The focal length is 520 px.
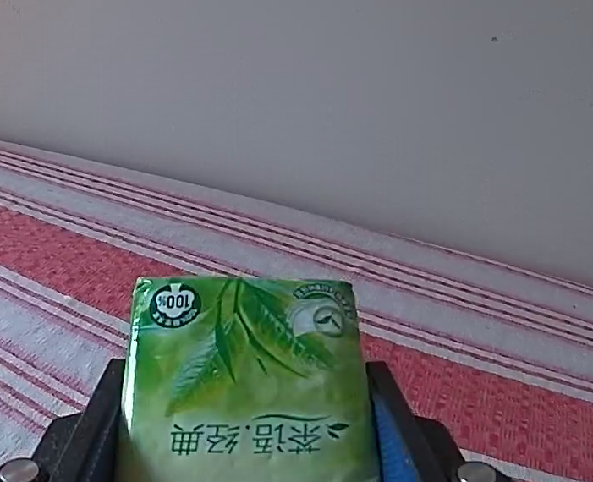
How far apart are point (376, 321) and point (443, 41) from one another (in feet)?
0.558

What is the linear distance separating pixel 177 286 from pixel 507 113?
0.824 ft

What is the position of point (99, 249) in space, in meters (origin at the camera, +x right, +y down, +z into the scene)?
(-0.120, 0.005, 0.301)

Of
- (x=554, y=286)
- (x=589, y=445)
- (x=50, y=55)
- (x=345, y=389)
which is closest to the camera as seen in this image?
(x=345, y=389)

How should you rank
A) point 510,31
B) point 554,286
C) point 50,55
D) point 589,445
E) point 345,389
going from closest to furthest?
point 345,389
point 589,445
point 510,31
point 554,286
point 50,55

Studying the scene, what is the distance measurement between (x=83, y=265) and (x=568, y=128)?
307 millimetres

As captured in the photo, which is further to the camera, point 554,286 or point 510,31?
point 554,286

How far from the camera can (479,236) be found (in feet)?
1.128

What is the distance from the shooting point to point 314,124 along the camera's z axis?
0.344 m

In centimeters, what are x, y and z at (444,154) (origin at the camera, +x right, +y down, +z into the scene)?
(9.7, -5.5, 32.5)

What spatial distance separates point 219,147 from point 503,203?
0.205 m

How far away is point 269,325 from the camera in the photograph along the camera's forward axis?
123mm

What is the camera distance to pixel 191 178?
0.397 metres

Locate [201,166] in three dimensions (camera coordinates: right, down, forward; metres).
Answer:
(-0.071, -0.057, 0.388)

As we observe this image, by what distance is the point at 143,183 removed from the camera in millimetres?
382

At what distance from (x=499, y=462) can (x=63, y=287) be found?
23.8cm

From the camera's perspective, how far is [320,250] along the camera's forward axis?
0.329 metres

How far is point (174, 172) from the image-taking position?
0.399m

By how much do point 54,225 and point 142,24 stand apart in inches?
6.22

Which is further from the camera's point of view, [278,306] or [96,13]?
[96,13]

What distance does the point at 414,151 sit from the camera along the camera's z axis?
1.085 ft

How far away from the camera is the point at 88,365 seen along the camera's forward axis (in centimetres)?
22.2

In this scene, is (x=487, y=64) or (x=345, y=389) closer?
(x=345, y=389)
